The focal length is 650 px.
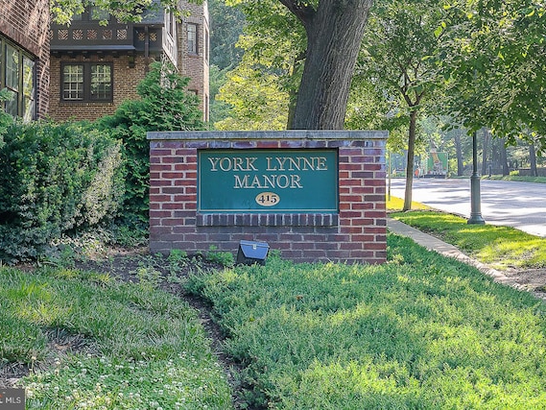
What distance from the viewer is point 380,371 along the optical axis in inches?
129

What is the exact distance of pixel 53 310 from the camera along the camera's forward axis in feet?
13.5

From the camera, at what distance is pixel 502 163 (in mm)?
69905

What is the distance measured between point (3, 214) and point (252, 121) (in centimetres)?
2261

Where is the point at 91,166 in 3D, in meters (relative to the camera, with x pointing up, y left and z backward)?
(0.45, 2.14, -7.61)

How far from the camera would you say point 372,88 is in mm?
21867

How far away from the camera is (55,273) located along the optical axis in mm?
5775

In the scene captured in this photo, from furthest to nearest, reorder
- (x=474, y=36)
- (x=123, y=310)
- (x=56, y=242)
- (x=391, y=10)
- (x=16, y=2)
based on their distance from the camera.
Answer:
(x=391, y=10) > (x=16, y=2) > (x=474, y=36) > (x=56, y=242) > (x=123, y=310)

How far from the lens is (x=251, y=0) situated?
18494mm

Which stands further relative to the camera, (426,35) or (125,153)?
(426,35)

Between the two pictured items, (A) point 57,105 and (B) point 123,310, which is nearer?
(B) point 123,310

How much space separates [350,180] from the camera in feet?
24.0

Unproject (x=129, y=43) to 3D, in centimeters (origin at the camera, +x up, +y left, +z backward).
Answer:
(535, 477, -2140)

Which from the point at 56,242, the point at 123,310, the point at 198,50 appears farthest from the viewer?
the point at 198,50

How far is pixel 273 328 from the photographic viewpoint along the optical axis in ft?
13.2

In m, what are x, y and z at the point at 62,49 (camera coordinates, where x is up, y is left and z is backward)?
(5.16, 6.98, -21.41)

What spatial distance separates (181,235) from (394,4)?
13.8 metres

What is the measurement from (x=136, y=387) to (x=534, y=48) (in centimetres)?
734

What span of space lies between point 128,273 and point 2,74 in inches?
268

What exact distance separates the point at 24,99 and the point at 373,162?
833 centimetres

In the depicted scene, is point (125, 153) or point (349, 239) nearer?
point (349, 239)

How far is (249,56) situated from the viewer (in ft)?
81.6

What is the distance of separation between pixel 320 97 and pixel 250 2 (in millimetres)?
10321
